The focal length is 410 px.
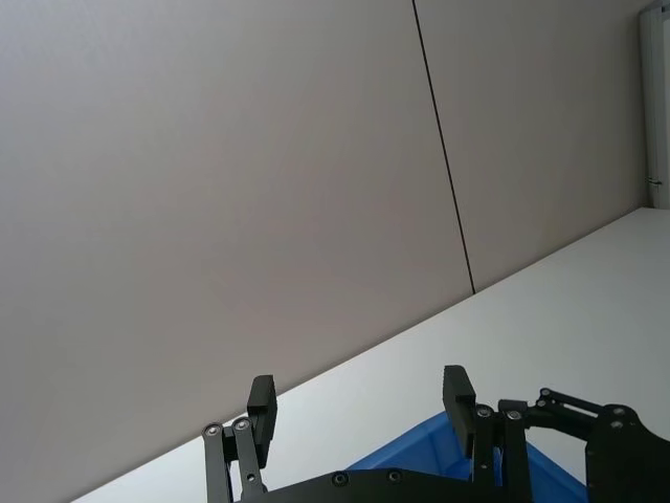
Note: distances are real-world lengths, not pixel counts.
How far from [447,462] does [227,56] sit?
1.564 feet

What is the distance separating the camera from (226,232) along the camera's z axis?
50.2 centimetres

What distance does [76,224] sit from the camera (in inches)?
17.12

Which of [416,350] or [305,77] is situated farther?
[416,350]

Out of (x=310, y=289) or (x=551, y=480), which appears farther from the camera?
(x=310, y=289)

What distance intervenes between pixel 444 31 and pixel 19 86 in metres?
0.516

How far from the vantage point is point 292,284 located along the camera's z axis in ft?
1.803

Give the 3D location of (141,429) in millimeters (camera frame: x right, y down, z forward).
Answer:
(-237, 223, 497)

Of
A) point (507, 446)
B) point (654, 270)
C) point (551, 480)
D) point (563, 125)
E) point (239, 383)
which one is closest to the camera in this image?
point (507, 446)

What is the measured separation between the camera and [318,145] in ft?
1.750

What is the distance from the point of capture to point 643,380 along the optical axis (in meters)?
0.421

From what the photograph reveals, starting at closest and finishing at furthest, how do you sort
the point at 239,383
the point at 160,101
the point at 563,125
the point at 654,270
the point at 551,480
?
the point at 551,480 → the point at 160,101 → the point at 239,383 → the point at 654,270 → the point at 563,125

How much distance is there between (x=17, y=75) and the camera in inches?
15.61

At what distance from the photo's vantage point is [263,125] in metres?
0.501

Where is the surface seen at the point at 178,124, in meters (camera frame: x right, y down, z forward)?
(-0.178, -0.136, 0.461)

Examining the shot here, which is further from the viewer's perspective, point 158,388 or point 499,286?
point 499,286

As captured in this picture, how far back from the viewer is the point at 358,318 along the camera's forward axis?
601mm

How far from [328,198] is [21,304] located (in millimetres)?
362

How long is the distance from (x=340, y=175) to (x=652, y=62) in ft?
1.986

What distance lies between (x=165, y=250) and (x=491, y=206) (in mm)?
493

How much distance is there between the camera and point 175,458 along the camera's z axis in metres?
0.493

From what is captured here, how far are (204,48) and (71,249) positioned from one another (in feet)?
0.865

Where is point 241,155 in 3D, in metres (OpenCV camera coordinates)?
(-0.115, -0.108, 0.496)
